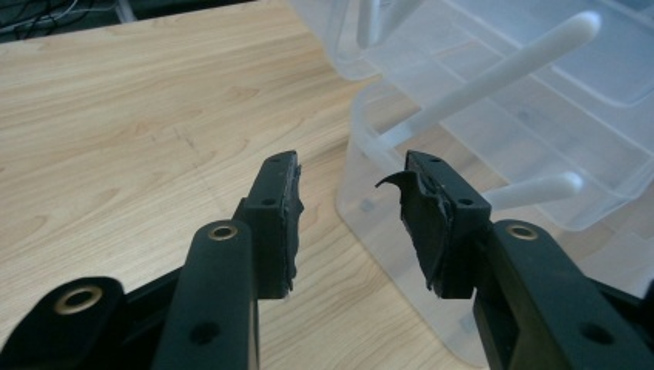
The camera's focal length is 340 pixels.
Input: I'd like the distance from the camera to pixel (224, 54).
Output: Roughly 396 millimetres.
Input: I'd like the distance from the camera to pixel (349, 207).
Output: Roughly 266 millimetres.
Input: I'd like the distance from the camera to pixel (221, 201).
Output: Roughly 276 millimetres.
